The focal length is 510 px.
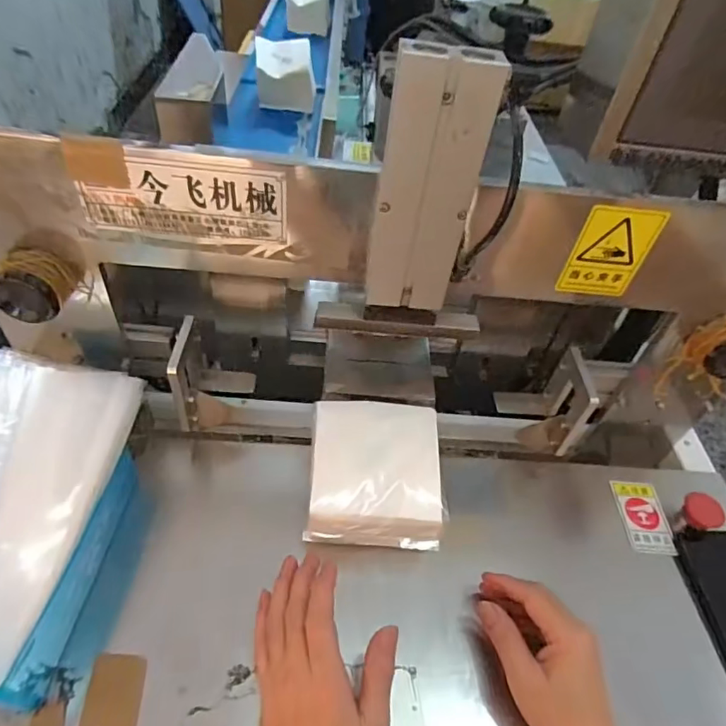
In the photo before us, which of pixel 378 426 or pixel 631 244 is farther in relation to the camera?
pixel 378 426

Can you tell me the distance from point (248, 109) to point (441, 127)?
99.3 centimetres

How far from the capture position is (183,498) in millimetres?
563

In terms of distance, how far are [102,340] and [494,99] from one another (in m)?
0.447

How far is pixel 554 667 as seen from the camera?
371mm

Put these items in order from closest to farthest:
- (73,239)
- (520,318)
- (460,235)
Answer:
(460,235) → (73,239) → (520,318)

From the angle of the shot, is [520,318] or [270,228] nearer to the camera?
[270,228]

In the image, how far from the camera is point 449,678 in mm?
412

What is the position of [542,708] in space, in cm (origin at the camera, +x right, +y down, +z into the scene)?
(12.8, 24.6, 36.3)

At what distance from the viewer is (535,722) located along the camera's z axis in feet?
1.193

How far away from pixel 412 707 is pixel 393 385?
30.2cm

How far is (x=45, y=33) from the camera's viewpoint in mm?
1843

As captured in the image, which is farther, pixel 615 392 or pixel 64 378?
pixel 615 392

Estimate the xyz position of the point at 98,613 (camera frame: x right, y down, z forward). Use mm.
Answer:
(-229, 217, 441)

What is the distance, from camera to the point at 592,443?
61.2 centimetres

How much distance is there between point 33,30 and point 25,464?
2.043 meters

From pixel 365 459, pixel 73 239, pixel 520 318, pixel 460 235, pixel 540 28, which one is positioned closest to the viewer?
pixel 460 235

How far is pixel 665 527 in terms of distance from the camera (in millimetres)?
529

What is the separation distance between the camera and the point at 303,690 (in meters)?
0.343

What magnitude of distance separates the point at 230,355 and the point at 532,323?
1.273 feet

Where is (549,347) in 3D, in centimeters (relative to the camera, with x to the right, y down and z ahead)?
(24.0, -2.0, 65.4)

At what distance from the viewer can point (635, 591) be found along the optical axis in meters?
0.794

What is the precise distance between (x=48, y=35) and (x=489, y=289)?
208.4 cm
